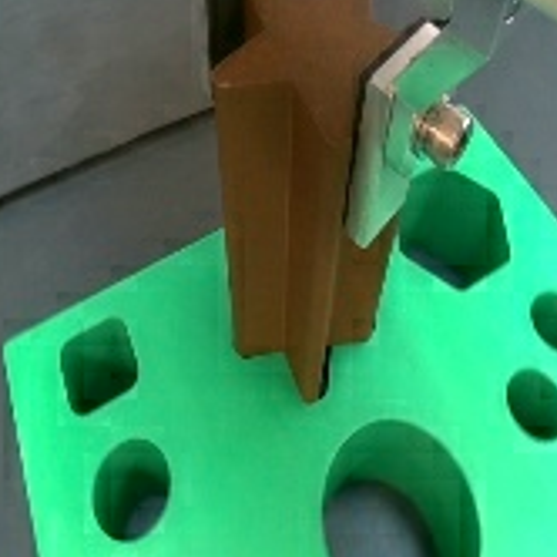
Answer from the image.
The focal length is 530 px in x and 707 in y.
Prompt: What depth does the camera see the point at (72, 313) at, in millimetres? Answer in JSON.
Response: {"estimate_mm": 206}

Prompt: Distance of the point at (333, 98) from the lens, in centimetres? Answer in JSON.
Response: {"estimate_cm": 11.6}

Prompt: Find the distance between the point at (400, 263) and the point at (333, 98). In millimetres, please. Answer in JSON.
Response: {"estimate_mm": 114}

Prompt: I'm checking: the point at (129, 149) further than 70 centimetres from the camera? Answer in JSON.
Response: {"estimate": false}

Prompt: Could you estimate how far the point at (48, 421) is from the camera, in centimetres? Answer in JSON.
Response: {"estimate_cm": 18.7}

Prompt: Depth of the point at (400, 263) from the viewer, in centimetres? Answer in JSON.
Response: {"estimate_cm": 22.1}

